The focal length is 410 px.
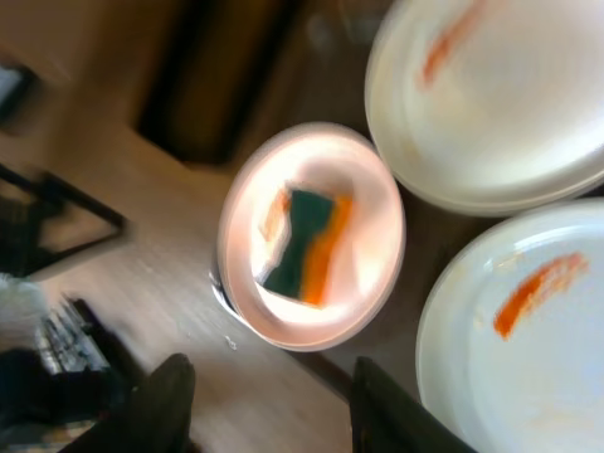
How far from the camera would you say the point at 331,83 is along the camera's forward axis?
376 mm

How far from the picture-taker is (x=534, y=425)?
0.797ft

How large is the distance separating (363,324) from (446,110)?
0.167 m

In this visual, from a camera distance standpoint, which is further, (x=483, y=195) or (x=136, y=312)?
(x=136, y=312)

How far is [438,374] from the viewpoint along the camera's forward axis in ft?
0.913

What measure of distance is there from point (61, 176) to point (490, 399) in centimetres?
74.0

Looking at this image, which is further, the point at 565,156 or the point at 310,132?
the point at 310,132

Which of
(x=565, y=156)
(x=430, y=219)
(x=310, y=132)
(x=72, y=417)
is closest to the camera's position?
(x=565, y=156)

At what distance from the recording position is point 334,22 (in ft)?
1.271

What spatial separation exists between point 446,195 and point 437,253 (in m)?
0.041

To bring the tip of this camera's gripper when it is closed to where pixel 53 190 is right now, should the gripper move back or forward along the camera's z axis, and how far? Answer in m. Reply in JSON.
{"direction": "forward", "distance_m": 0.138}

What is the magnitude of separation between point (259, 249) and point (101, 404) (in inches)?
10.46

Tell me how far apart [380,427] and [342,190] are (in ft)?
0.933

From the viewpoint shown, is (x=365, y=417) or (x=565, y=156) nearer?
(x=365, y=417)

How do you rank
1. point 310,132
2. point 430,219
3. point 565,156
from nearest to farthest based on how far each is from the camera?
point 565,156
point 430,219
point 310,132

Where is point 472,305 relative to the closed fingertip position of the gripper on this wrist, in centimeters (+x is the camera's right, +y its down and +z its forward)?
(11.7, 1.6, 17.8)

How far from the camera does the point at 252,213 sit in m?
0.405

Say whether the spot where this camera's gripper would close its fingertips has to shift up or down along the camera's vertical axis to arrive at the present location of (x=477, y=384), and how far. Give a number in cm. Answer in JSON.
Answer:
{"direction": "down", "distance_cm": 6.4}

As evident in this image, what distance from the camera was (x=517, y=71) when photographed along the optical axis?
0.897 feet

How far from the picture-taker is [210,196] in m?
0.449

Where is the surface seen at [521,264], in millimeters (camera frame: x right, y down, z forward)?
(133, 23, 260)

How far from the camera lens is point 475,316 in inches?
10.65

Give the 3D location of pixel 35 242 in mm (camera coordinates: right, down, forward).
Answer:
(-159, 9, 230)

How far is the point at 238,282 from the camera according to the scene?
0.393 m

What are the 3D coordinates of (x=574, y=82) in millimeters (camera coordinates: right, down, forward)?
(161, -86, 254)

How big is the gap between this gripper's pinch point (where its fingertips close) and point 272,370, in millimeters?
281

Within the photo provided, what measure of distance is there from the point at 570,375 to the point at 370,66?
26.5 centimetres
